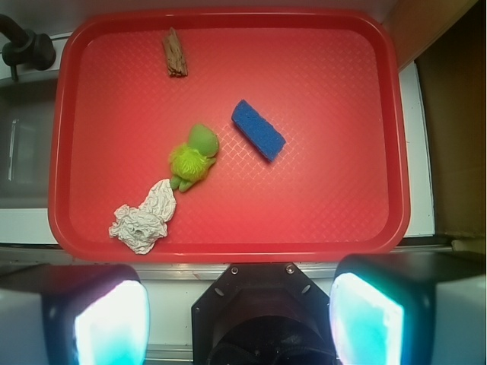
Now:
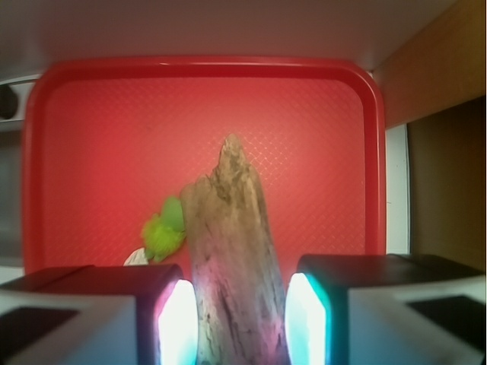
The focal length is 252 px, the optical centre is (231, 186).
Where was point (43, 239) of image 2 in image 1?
[71, 175]
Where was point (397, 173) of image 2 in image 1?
[413, 113]
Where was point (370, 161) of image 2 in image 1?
[386, 100]
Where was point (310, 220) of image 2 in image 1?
[330, 155]
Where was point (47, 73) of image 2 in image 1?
[82, 26]
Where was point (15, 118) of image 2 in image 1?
[53, 68]
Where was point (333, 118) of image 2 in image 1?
[348, 62]
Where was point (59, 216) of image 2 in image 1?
[88, 152]
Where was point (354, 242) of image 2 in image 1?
[376, 178]
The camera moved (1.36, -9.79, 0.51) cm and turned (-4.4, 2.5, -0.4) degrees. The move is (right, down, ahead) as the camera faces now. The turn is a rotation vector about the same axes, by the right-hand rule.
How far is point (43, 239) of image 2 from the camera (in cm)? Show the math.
Same point in image 1: (71, 175)
Lens distortion: too large to triangulate
Depth by eye ~ 27.6 cm
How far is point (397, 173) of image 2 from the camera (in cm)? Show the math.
Same point in image 1: (413, 113)
Lens distortion: too large to triangulate
Depth by eye ~ 29.9 cm
